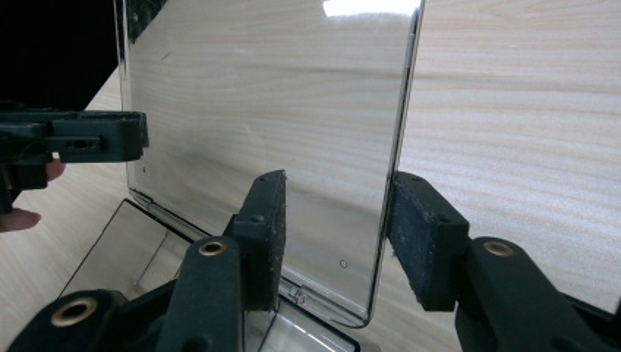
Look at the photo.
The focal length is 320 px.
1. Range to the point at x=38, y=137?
6.1 in
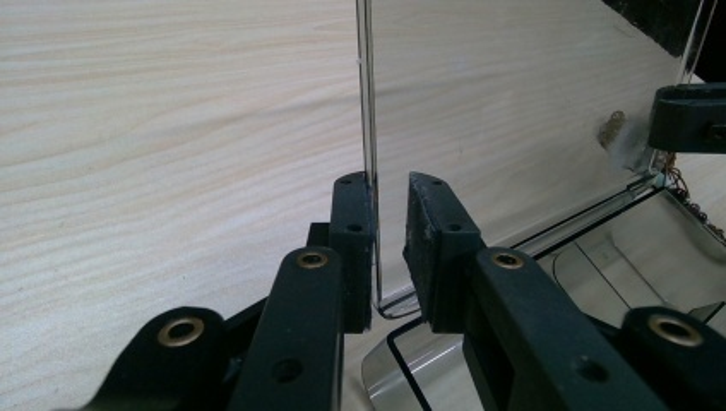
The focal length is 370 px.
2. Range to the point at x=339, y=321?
2.4 in
